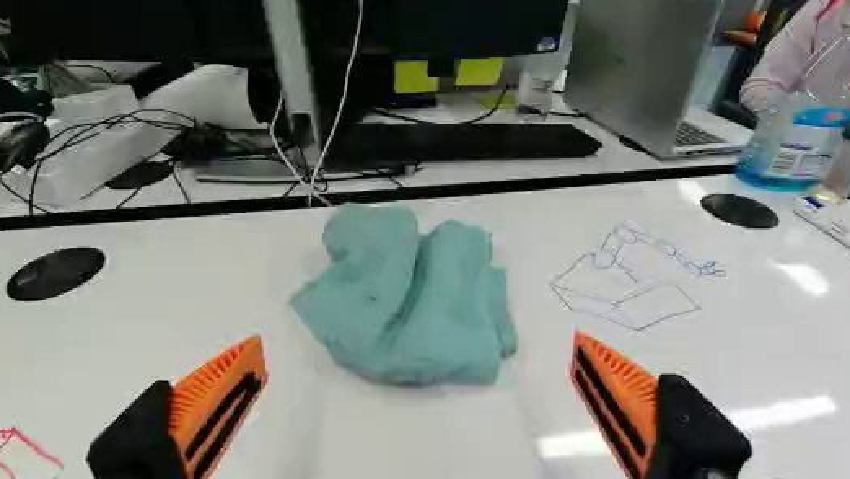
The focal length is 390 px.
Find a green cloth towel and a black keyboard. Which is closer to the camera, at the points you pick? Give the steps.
Green cloth towel: at (407, 310), depth ≈ 34.1 cm
Black keyboard: at (367, 144), depth ≈ 59.5 cm
Depths: 34.1 < 59.5
Closer: green cloth towel
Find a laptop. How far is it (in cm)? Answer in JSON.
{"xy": [642, 38], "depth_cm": 60.7}
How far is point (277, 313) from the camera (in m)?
0.363
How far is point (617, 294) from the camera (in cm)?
39.3
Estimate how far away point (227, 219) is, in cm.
49.1
